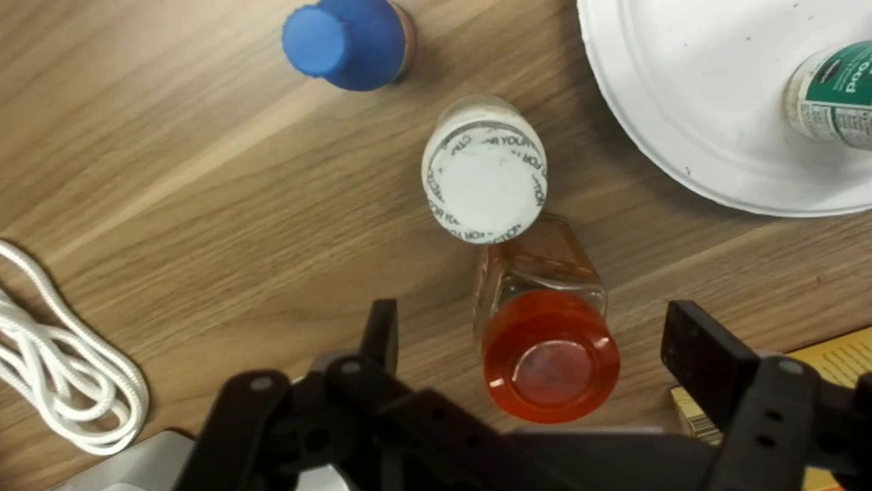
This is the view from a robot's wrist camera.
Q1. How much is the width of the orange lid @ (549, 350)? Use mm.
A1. 41

